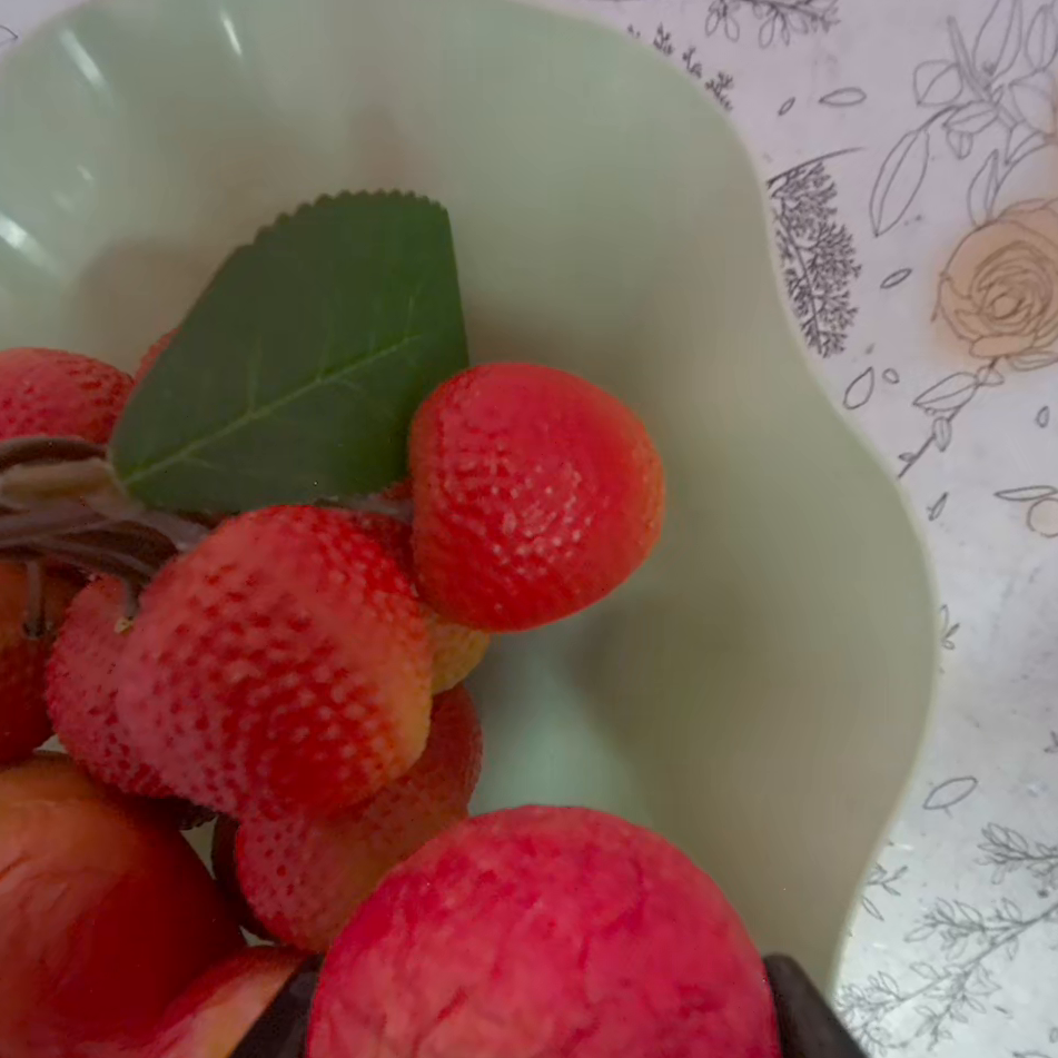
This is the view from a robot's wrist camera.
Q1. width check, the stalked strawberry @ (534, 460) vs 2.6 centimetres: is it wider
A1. Yep

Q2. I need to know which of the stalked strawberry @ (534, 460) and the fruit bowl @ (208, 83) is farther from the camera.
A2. fruit bowl

